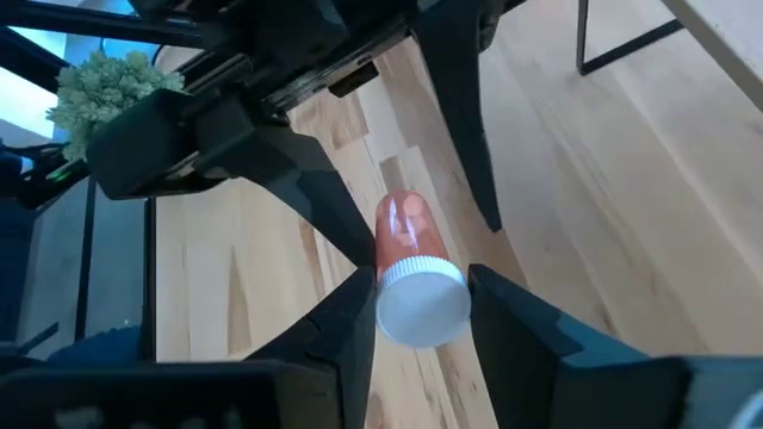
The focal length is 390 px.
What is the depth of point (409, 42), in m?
0.42
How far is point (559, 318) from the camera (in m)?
0.07
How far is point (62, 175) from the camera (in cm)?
60.0
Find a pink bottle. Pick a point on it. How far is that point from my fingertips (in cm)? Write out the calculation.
Where the fingertips would meet: at (427, 280), depth ≈ 10.9 cm
Pink bottle: at (405, 238), depth ≈ 11.6 cm
Ahead = object depth − fingertip depth = 11.6 − 10.9 = 0.7 cm
Right of the fingertips ≈ -0.6 cm
Down from the fingertips ≈ -1.1 cm
Distance = √(ahead² + right² + down²) = √(0.7² + (-0.6)² + (-1.1)²) = 1.4 cm
